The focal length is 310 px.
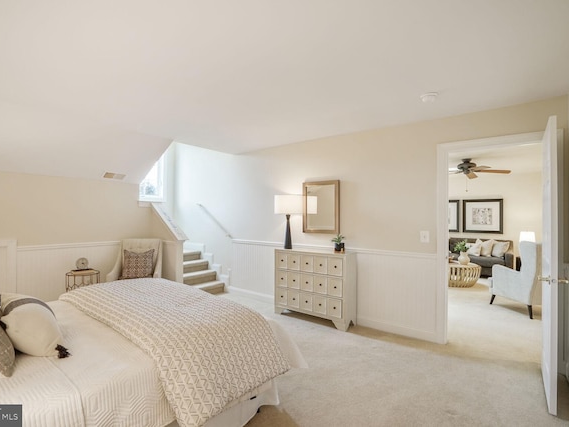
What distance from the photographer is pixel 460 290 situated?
222 inches

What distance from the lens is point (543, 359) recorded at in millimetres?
2516

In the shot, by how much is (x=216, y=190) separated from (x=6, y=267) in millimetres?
2989

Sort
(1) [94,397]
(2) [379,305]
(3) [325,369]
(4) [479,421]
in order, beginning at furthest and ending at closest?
(2) [379,305] > (3) [325,369] > (4) [479,421] > (1) [94,397]

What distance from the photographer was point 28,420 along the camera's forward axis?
1.07m

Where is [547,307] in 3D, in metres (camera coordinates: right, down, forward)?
(1.89, 0.68, 2.30)

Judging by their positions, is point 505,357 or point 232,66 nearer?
point 232,66

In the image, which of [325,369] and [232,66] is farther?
[325,369]

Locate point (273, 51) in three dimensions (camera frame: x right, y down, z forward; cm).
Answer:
(-7, -102, 195)

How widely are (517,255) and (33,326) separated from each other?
8.48 m

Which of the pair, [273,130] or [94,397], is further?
[273,130]

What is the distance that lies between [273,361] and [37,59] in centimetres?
252

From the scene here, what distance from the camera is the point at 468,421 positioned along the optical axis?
2.06 meters

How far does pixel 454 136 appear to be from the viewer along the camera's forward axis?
326cm

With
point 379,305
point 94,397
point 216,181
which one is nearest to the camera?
point 94,397

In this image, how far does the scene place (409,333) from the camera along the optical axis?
3.48 metres

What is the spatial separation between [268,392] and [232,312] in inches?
24.8

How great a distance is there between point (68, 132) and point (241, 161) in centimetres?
239

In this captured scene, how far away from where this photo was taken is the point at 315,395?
229 centimetres

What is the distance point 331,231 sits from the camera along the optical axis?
406 cm

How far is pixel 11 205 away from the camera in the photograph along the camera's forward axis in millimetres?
3621

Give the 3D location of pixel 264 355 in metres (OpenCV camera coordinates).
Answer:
(-0.13, 0.87, 1.90)

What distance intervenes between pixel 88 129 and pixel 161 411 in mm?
3265
